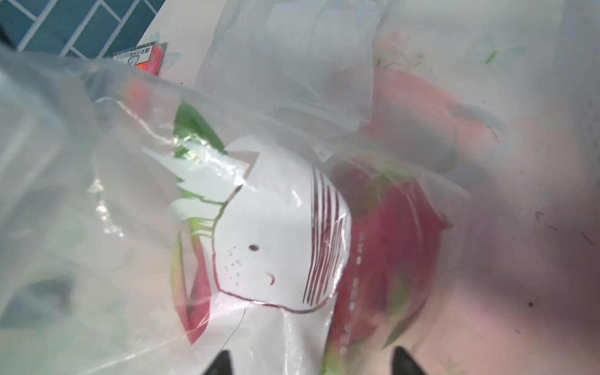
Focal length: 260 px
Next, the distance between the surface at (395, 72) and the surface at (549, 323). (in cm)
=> About 24.2 centimetres
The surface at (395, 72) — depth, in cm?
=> About 28.8 centimetres
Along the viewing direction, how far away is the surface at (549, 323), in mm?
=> About 175 millimetres
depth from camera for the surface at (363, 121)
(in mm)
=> About 280 millimetres
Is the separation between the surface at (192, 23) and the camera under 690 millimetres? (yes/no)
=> Yes
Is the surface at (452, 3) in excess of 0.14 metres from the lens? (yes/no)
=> Yes
